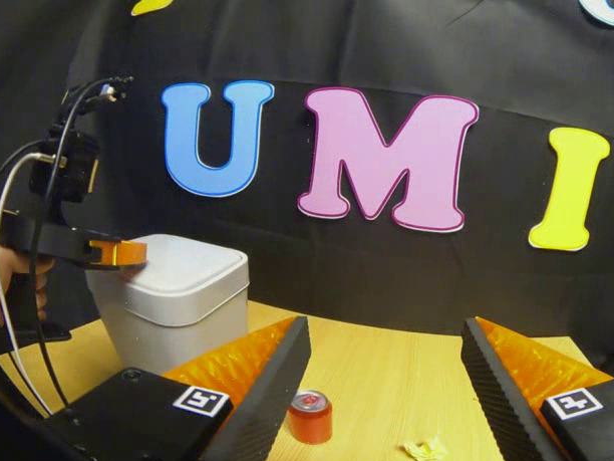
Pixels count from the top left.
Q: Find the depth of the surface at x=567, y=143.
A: Somewhere near 498 mm.
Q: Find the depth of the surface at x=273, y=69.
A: Somewhere near 648 mm.
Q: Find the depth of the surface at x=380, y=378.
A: Somewhere near 597 mm.
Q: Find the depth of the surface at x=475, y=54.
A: Somewhere near 516 mm.
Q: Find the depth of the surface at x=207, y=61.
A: Somewhere near 667 mm.
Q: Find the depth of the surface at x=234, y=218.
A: Somewhere near 791 mm.
